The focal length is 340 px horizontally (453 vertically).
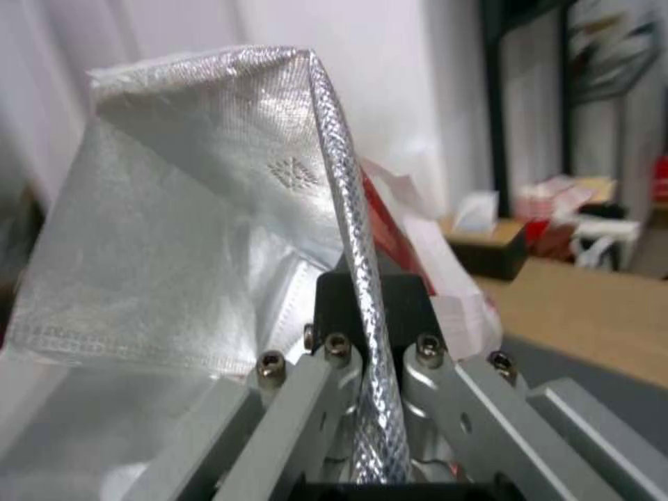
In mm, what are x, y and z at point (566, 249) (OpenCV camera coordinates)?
(686, -11, 987)

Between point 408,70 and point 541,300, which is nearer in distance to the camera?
point 541,300

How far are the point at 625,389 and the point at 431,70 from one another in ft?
2.03

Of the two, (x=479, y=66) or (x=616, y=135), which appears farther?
(x=616, y=135)

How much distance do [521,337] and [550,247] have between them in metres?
0.47

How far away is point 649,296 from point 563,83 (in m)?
0.78

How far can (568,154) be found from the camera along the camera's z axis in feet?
3.99

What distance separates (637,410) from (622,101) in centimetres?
136.5

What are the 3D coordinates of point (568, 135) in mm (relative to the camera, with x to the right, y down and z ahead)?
(838, -320, 1195)

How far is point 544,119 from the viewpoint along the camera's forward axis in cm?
114.8

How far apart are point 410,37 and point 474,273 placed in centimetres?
46.1

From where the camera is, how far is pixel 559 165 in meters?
1.24

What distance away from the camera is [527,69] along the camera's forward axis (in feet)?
3.40

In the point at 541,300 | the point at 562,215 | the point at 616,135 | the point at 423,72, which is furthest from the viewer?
the point at 616,135

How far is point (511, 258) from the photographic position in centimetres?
73.1

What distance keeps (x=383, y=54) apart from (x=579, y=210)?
0.74 metres

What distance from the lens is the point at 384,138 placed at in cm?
100.3

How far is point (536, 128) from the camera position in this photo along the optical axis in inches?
44.32

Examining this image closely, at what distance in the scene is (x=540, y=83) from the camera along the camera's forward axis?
1.10 metres

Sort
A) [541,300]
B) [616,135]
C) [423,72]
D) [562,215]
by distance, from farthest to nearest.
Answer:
[616,135] → [562,215] → [423,72] → [541,300]

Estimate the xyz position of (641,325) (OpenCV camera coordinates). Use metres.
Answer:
(0.517, 0.089, 0.561)

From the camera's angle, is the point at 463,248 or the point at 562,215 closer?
the point at 463,248

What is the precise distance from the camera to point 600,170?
1.47 m
